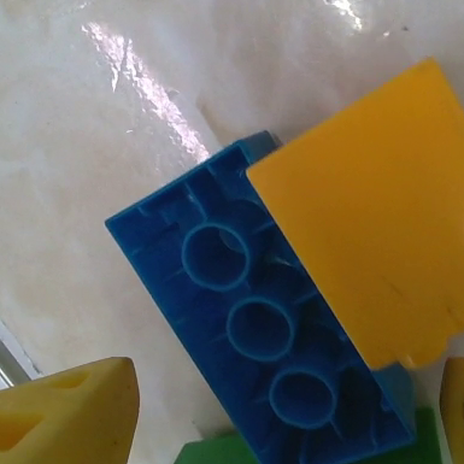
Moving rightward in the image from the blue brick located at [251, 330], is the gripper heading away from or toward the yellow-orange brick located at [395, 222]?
Toward
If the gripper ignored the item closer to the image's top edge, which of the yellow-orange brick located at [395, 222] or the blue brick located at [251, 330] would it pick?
The blue brick
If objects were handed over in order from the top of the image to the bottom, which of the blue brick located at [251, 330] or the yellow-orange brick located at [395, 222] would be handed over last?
The blue brick
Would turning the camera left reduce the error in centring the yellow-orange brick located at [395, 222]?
No
